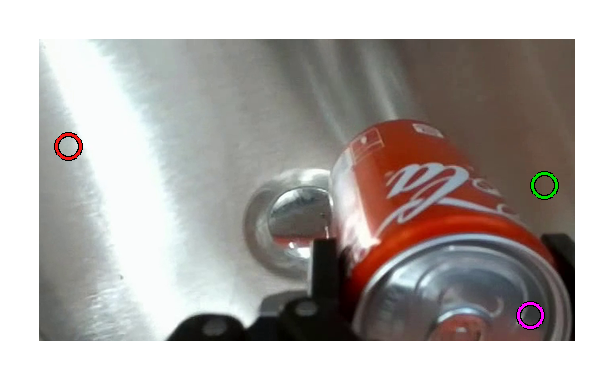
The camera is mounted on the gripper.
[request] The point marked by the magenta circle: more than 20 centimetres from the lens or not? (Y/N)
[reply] N
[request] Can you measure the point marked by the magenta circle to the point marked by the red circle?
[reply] The 3D distance between the point marked by the magenta circle and the point marked by the red circle comes to 22.7 centimetres.
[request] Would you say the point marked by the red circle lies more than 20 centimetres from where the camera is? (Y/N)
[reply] Y
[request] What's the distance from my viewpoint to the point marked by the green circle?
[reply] Along the camera's viewing axis, the point marked by the green circle is 29.0 centimetres out.
